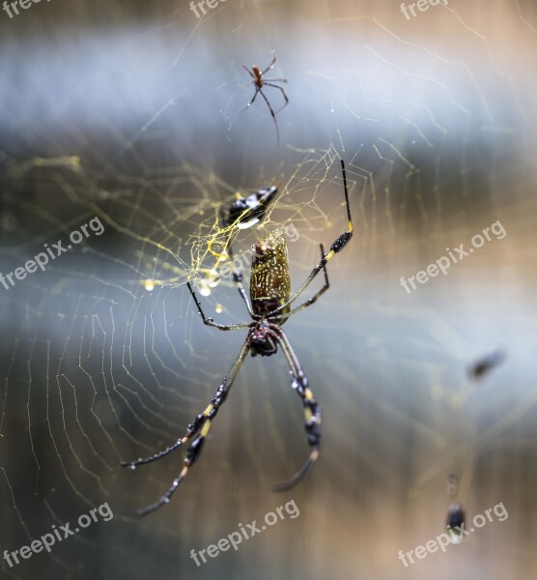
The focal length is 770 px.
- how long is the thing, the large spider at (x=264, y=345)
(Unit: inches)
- 3.9 inches
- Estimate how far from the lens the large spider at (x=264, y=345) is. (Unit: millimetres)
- 200 millimetres
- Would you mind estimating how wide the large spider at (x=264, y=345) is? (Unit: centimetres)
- 4.4 centimetres
